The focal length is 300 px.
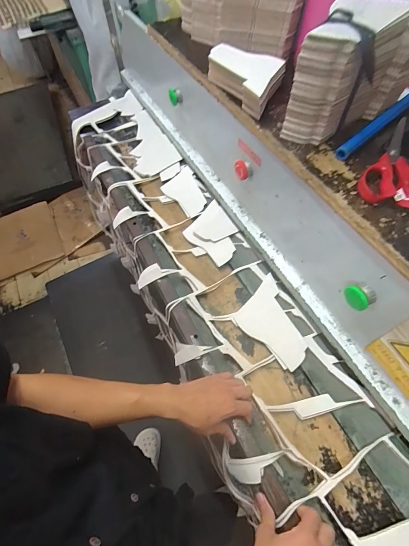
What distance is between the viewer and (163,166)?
0.898 m

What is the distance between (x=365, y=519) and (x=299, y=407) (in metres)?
0.170

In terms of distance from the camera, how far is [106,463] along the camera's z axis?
1.290 ft

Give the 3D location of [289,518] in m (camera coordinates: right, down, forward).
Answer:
(0.121, 0.354, 0.441)

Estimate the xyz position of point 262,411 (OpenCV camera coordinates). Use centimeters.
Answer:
(10.0, 24.3, 53.2)

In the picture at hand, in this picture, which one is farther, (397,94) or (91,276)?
(91,276)

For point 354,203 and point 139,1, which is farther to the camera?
point 139,1

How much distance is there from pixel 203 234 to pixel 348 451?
51.3 cm

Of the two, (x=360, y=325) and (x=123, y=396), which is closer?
(x=123, y=396)

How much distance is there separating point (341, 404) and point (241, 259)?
0.347 m

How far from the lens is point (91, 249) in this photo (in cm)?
211.9

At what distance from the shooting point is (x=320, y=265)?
61.1 cm

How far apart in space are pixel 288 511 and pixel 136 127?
1.111 m

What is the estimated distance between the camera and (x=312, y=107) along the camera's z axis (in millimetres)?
463

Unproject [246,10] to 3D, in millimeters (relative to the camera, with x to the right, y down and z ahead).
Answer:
(77, -502, 587)

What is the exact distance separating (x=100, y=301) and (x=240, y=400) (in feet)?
4.788

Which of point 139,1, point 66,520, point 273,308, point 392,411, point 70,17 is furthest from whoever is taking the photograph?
point 70,17

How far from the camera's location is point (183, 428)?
4.303 ft

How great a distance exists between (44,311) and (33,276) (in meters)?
0.379

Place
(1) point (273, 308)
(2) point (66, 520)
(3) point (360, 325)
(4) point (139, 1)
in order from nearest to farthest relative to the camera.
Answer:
1. (2) point (66, 520)
2. (3) point (360, 325)
3. (1) point (273, 308)
4. (4) point (139, 1)

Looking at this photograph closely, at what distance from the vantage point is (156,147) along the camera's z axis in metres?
0.953

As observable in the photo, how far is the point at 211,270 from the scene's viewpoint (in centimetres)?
71.5

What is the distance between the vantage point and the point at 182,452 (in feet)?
4.141
